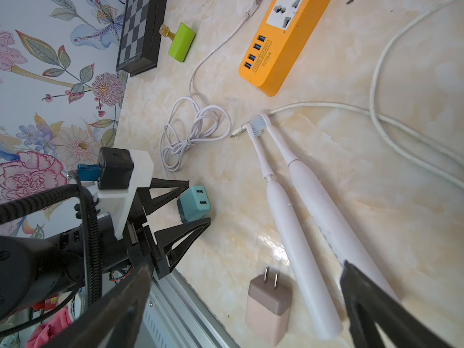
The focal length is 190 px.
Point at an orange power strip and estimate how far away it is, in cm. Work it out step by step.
Location: (291, 18)
Endpoints: (260, 25), (301, 49)
Apparent span = sqrt((301 - 260)^2 + (49 - 25)^2) = 48 px
Real span: about 5.6 cm
Depth = focal length * real span / apparent span = 190 * 5.6 / 48 = 22.2 cm
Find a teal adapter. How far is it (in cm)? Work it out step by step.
Location: (192, 203)
Endpoints: (178, 207), (208, 199)
Apparent span = sqrt((208 - 178)^2 + (207 - 199)^2) = 31 px
Real span: about 4.9 cm
Depth = focal length * real span / apparent span = 190 * 4.9 / 31 = 30.0 cm
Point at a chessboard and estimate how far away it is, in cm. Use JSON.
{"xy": [144, 12], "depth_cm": 44.8}
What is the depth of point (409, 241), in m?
0.154
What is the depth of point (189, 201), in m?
0.283
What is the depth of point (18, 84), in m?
0.471
